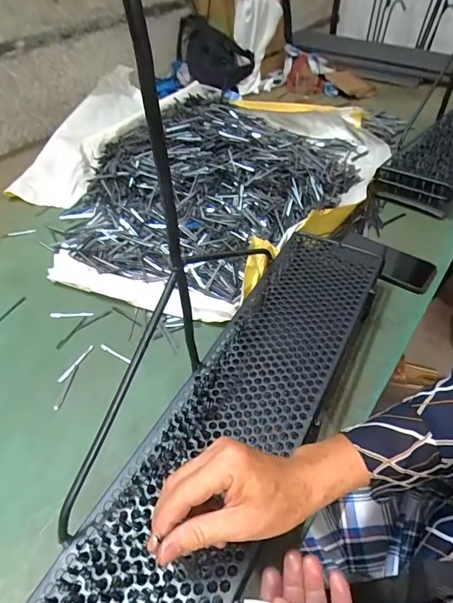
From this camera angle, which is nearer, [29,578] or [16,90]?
[29,578]

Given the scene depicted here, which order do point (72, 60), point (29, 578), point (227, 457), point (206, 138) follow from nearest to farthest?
point (227, 457) < point (29, 578) < point (206, 138) < point (72, 60)

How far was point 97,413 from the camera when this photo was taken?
493 mm

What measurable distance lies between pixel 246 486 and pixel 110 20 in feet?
4.347

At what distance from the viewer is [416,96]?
1.286 meters

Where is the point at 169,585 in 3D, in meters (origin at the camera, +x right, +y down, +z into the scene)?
(-0.045, 0.226, 0.307)

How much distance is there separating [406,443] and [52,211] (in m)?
0.796

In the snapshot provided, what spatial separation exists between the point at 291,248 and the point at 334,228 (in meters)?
0.143

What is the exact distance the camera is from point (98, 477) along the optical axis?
427mm

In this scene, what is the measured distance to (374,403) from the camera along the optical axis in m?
0.492

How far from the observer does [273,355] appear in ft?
1.514

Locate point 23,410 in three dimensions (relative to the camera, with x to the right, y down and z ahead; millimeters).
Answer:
(-261, 141, 498)

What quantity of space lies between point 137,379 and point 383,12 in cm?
199.9

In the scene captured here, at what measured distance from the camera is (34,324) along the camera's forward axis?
0.611 m

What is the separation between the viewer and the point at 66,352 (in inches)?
22.26

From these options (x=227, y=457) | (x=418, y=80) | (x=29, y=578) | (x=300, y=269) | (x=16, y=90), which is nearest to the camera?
(x=227, y=457)

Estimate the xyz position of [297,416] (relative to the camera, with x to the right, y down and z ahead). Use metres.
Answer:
(0.074, 0.119, 0.401)

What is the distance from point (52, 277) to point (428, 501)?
629 mm

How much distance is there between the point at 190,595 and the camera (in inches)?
11.87

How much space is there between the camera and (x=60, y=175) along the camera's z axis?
0.885 metres

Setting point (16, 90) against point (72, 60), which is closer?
point (16, 90)

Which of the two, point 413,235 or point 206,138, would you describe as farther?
point 206,138

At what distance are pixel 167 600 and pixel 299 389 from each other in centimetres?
22.3
